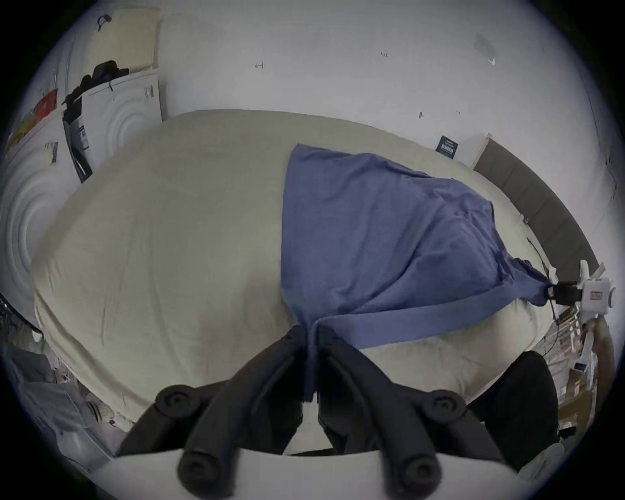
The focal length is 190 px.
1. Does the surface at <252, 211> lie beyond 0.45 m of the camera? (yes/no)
No
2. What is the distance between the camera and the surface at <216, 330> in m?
0.150
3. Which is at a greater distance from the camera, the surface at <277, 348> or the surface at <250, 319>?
surface at <250, 319>
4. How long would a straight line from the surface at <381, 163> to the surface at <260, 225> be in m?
0.328
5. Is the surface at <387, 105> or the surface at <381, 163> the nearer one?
surface at <381, 163>
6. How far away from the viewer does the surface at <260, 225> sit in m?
0.240
